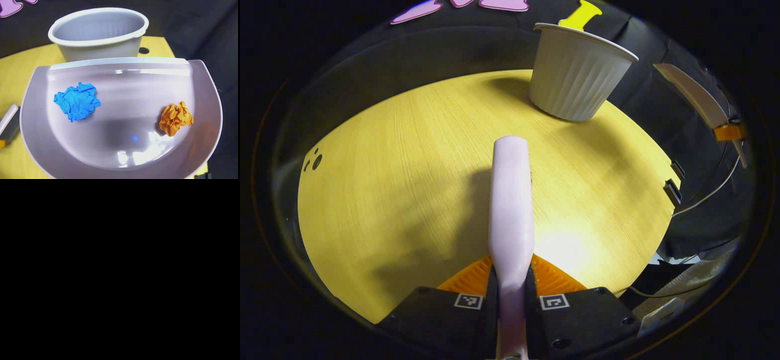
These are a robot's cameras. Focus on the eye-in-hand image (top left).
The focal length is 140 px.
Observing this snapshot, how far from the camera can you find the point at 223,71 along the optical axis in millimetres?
458

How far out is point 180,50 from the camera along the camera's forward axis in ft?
2.16

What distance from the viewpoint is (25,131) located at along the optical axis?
10.7 centimetres

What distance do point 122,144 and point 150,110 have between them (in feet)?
0.17

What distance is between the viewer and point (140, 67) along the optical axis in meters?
0.16

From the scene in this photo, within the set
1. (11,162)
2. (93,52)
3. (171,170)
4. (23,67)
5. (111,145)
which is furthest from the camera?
(23,67)

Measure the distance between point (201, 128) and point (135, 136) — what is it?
0.07 metres

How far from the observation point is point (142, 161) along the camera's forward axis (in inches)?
4.89

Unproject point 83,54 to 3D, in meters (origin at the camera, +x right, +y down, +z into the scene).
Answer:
(-0.060, -0.070, 0.226)

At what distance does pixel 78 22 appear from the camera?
1.129 ft

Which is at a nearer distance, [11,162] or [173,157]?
[173,157]

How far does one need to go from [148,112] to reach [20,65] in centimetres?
66.6

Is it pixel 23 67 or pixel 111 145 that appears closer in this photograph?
pixel 111 145

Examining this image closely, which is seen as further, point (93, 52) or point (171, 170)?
point (93, 52)

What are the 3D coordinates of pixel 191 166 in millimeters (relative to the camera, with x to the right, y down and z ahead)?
(64, 72, 90)

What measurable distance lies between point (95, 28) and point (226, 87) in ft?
1.77

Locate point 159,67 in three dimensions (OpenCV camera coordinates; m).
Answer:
(0.049, -0.032, 0.161)

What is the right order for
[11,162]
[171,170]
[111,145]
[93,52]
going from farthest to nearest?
[11,162] > [93,52] > [111,145] > [171,170]

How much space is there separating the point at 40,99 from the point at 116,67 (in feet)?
0.33

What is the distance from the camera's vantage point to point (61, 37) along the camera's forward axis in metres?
0.33

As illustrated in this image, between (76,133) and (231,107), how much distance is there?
0.56 meters

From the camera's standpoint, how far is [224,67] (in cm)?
45.3

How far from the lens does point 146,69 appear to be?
0.16 metres
